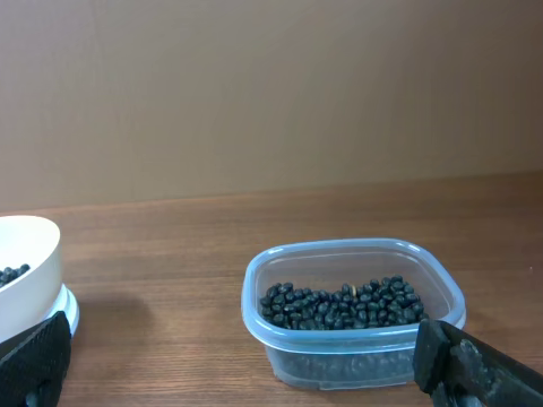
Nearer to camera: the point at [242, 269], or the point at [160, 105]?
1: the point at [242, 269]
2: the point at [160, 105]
1

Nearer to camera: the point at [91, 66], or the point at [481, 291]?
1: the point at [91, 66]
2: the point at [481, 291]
2

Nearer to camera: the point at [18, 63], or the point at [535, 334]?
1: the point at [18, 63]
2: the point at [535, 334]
2

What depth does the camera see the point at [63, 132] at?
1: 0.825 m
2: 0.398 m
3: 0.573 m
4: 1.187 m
3

